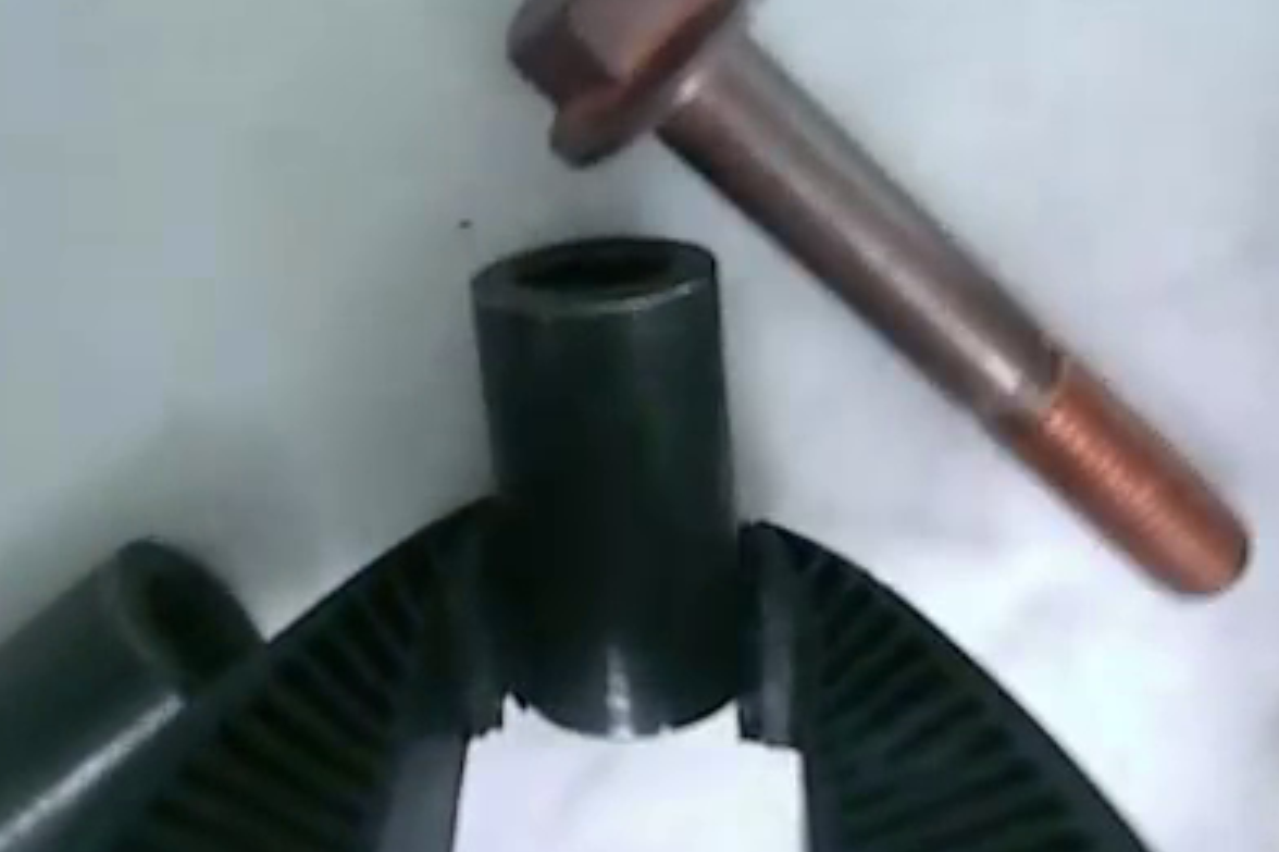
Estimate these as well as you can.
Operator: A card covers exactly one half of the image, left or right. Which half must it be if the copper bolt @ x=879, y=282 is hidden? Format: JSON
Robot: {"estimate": "right"}
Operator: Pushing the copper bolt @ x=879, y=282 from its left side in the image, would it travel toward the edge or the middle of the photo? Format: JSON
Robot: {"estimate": "the edge"}
